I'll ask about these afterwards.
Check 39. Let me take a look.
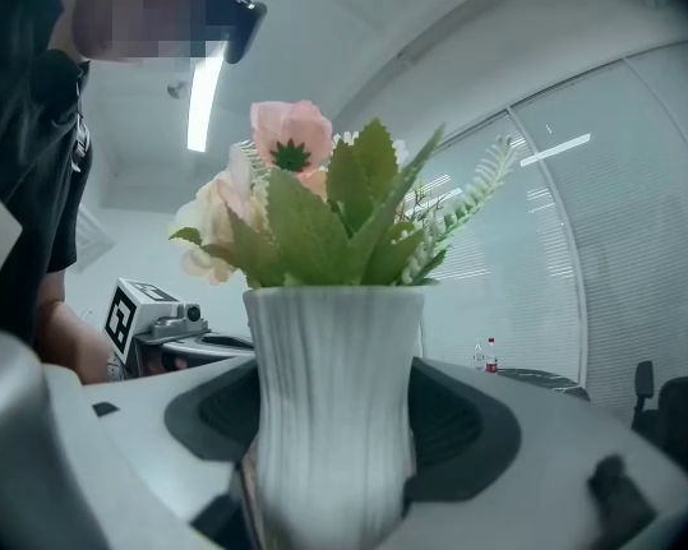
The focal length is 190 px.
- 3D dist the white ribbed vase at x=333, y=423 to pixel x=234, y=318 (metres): 3.05
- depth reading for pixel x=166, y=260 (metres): 2.29
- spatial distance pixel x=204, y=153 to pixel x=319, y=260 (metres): 3.35
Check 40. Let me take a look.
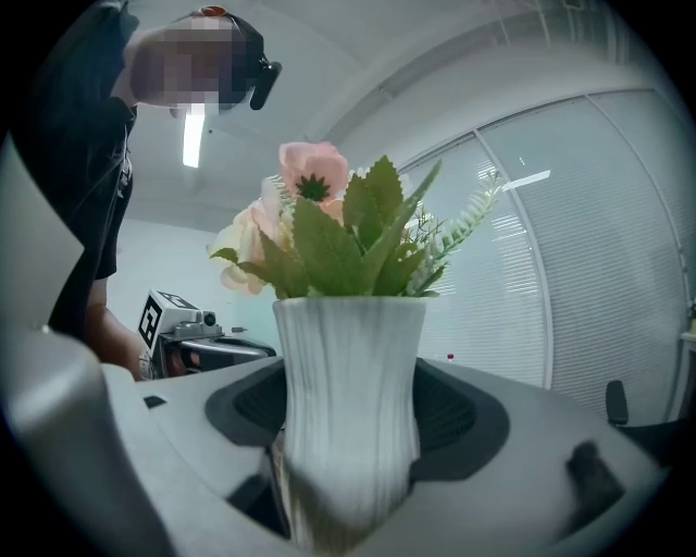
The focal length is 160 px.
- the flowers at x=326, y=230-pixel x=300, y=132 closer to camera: flowers at x=326, y=230
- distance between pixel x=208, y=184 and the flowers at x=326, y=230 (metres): 3.61
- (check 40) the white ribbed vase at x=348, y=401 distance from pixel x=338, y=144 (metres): 2.87
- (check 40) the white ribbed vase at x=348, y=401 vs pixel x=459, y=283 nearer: white ribbed vase at x=348, y=401
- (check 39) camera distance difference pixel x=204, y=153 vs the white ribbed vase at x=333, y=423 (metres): 2.04
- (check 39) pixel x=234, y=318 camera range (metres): 2.58
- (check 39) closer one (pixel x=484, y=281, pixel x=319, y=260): pixel x=319, y=260
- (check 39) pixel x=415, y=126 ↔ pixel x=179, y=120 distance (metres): 2.71
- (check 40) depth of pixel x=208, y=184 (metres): 2.13
